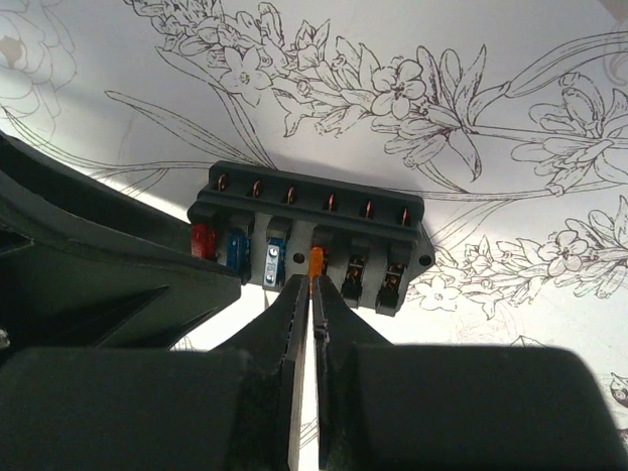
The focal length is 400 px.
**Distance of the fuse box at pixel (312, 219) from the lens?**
The fuse box at pixel (312, 219) has a depth from the camera of 156 mm.

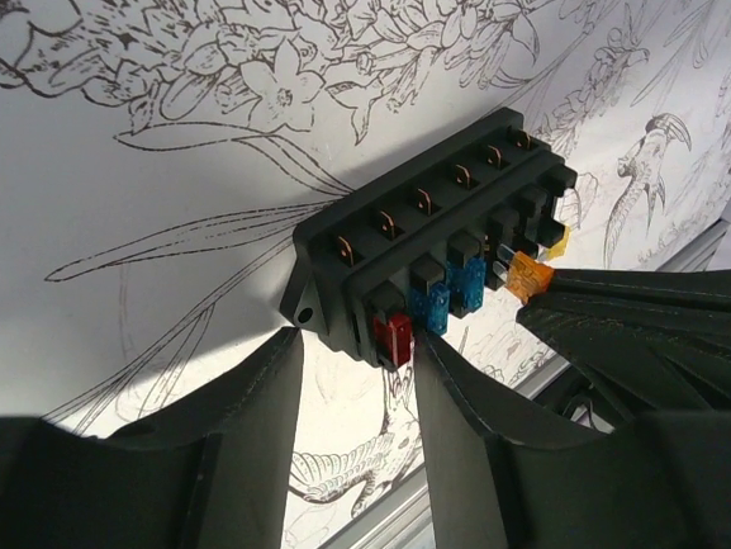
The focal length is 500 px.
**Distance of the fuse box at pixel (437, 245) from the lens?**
The fuse box at pixel (437, 245) has a depth from the camera of 141 mm.

